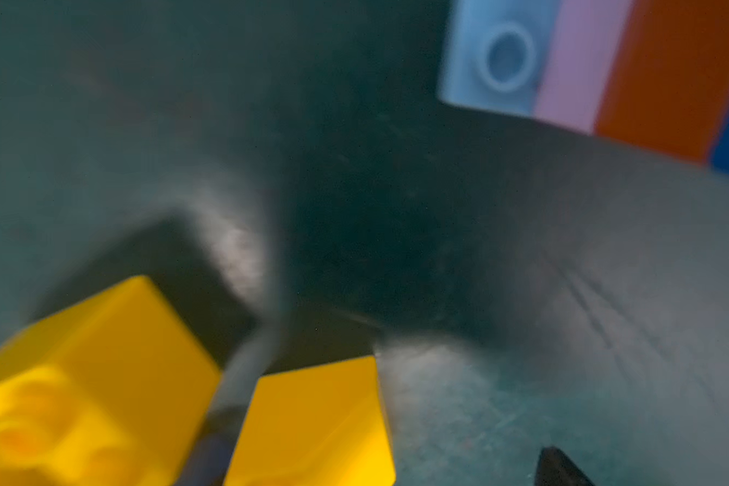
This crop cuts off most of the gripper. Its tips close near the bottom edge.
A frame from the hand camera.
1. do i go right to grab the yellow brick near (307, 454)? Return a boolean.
false
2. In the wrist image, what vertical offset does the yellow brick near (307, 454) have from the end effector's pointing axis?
up 2.7 cm
